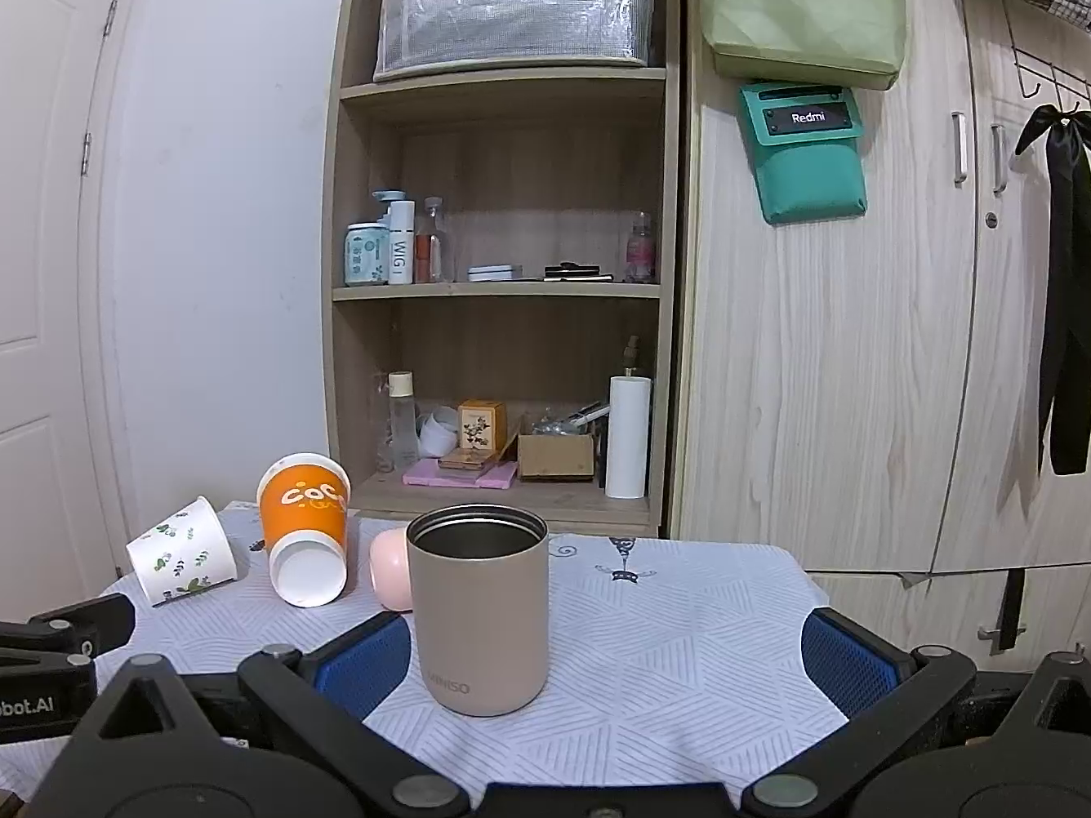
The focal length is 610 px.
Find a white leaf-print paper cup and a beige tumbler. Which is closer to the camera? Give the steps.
White leaf-print paper cup: pixel (181, 552), depth ≈ 37.8 cm
Beige tumbler: pixel (479, 609), depth ≈ 29.0 cm
Compare the depths: 29.0 < 37.8
Closer: beige tumbler
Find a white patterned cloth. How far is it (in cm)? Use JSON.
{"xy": [678, 648], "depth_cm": 38.9}
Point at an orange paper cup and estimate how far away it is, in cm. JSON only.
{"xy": [304, 527], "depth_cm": 40.6}
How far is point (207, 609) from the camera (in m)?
0.381
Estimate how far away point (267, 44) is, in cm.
94.3
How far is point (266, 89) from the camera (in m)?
0.979
